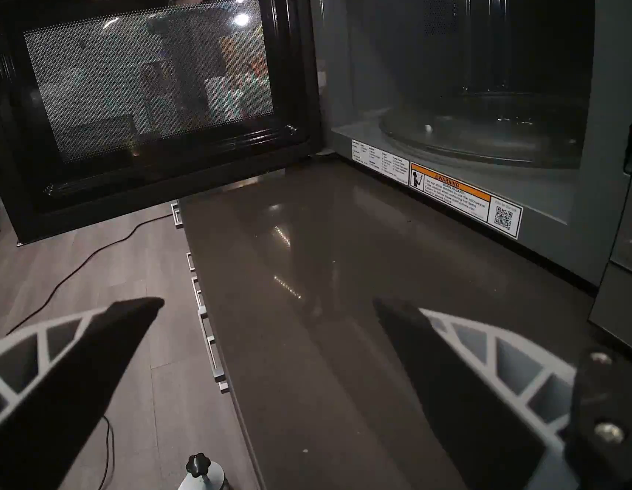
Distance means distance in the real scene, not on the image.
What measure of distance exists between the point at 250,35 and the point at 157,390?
1206 millimetres

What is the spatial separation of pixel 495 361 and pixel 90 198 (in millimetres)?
432

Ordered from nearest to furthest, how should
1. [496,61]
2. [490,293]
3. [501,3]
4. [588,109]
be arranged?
[588,109] < [490,293] < [501,3] < [496,61]

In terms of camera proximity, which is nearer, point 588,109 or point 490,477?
point 490,477

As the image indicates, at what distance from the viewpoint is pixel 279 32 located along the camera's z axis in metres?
0.428

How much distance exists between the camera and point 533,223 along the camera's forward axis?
0.889 feet

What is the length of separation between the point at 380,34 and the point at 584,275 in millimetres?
404

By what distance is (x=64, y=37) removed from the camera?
30.6 cm

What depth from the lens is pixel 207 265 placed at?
1.042 ft

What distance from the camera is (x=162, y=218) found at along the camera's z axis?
2.376 metres

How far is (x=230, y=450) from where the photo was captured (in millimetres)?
1020

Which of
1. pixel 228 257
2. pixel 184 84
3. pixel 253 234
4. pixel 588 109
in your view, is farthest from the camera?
pixel 184 84

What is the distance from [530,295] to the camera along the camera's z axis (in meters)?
0.254

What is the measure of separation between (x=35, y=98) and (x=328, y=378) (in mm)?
395

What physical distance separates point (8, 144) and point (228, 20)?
0.289 meters

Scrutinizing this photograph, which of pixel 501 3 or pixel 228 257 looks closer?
pixel 228 257

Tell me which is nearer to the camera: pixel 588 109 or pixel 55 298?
pixel 588 109

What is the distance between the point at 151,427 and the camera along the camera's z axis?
42.61 inches

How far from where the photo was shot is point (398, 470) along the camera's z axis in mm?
165

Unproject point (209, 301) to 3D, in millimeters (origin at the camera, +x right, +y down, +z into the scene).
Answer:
(-81, 45, 274)

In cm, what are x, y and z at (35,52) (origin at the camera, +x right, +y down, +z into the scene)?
(-28.8, -19.8, 29.5)

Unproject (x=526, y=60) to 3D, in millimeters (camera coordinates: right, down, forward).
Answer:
(350, -292, 547)

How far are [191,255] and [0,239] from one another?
9.834 feet
